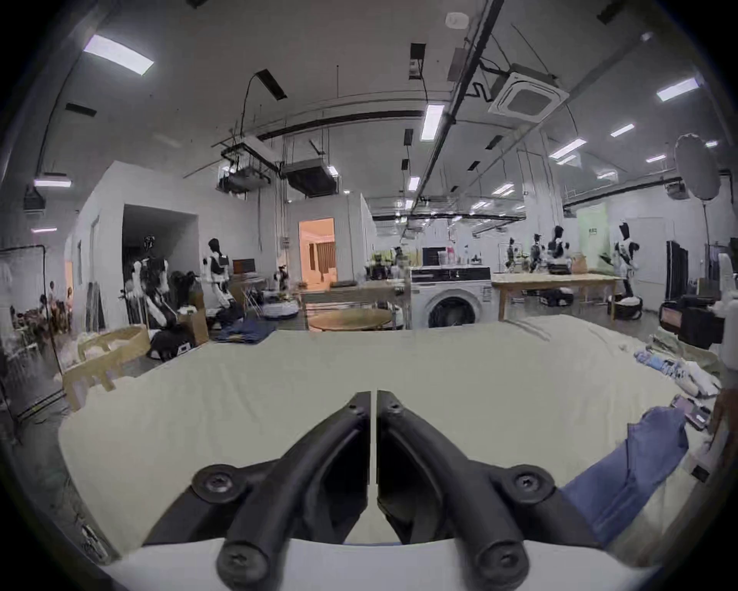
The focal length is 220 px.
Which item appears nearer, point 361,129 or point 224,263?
point 224,263

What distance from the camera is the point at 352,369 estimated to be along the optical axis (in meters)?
0.657

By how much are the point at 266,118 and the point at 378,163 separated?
5.175m

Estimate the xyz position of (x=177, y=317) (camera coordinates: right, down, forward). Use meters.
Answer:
(-2.521, 0.282, 2.146)

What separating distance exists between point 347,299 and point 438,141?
4673 mm

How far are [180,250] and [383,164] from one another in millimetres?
7946

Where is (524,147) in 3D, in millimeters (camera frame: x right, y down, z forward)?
(4886, -4682, 4695)

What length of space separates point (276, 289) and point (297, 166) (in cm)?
321.6

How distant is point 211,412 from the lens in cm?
38.5

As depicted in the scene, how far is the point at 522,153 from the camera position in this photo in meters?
4.842

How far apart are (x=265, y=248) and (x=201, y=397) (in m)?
6.124

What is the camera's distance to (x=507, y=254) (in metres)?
5.918

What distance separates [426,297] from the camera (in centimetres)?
144.7

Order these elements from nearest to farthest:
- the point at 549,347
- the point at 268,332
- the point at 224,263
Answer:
the point at 549,347
the point at 268,332
the point at 224,263

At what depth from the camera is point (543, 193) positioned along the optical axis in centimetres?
476.2

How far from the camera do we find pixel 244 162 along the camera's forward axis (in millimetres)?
4491

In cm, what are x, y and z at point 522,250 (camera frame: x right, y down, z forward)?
(494.1, -147.1, 589.0)

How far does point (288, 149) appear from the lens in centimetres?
544.3

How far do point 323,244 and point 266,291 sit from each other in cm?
392.4

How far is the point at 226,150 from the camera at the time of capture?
3428mm

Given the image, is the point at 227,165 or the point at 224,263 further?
the point at 227,165

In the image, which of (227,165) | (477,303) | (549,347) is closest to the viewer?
(549,347)

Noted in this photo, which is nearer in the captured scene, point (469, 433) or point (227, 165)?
point (469, 433)
